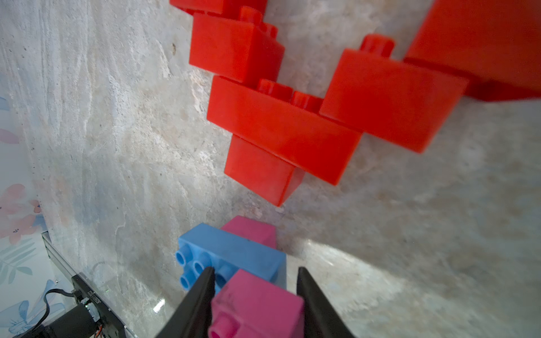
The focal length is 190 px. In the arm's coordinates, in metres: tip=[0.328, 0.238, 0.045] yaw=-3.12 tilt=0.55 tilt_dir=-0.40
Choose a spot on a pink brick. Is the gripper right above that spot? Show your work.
Pink brick: pixel (256, 310)
Where the gripper would land: (260, 277)
Error right in the picture ≈ 0.011 m, ignoring height (the point only appears left of the landing spot because of the viewpoint)
Error up in the picture ≈ 0.009 m, ignoring height (the point only appears below the landing spot because of the viewpoint)
Picture right, in the arm's axes = (cos(yaw), sin(yaw)) = (cos(-3.12), sin(-3.12)) = (-1.000, -0.022)
Picture up, in the arm's axes = (-sin(yaw), cos(yaw)) = (0.022, -1.000)
Move = error right * picture right + error up * picture up = 0.011 * (-1.000, -0.022) + 0.009 * (0.022, -1.000) = (-0.011, -0.009) m
New position = tip + move = (0.328, 0.238) + (-0.011, -0.009) = (0.317, 0.229) m
Length of the move = sqrt((-0.011)^2 + (-0.009)^2) = 0.014 m
Lined up (within 0.02 m)? 0.014 < 0.02, so yes
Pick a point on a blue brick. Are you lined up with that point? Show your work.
Blue brick: pixel (209, 247)
Where the gripper would land: (260, 277)
Error right in the picture ≈ -0.029 m
Error up in the picture ≈ 0.009 m
Picture right, in the arm's axes = (cos(yaw), sin(yaw)) = (cos(-3.12), sin(-3.12)) = (-1.000, -0.022)
Picture up, in the arm's axes = (-sin(yaw), cos(yaw)) = (0.022, -1.000)
Move = error right * picture right + error up * picture up = -0.029 * (-1.000, -0.022) + 0.009 * (0.022, -1.000) = (0.029, -0.008) m
New position = tip + move = (0.328, 0.238) + (0.029, -0.008) = (0.357, 0.230) m
Length of the move = sqrt(0.029^2 + (-0.008)^2) = 0.030 m
Lined up (within 0.02 m)? 0.030 >= 0.02, so no
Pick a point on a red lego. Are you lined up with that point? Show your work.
Red lego: pixel (237, 49)
Where the gripper would land: (260, 277)
Error right in the picture ≈ -0.010 m
Error up in the picture ≈ 0.097 m
Picture right, in the arm's axes = (cos(yaw), sin(yaw)) = (cos(-3.12), sin(-3.12)) = (-1.000, -0.022)
Picture up, in the arm's axes = (-sin(yaw), cos(yaw)) = (0.022, -1.000)
Move = error right * picture right + error up * picture up = -0.010 * (-1.000, -0.022) + 0.097 * (0.022, -1.000) = (0.012, -0.097) m
New position = tip + move = (0.328, 0.238) + (0.012, -0.097) = (0.340, 0.141) m
Length of the move = sqrt(0.012^2 + (-0.097)^2) = 0.098 m
Lined up (within 0.02 m)? 0.098 >= 0.02, so no
